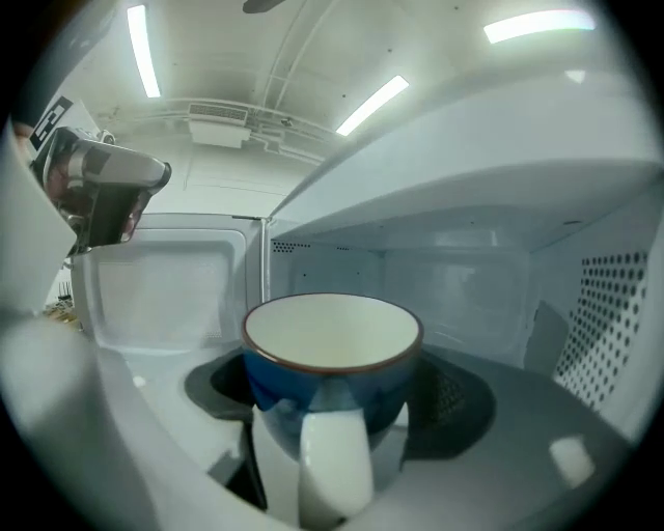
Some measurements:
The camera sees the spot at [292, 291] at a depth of 26 cm.
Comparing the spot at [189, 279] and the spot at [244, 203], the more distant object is the spot at [244, 203].
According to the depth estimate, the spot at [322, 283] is 29 cm from the camera.
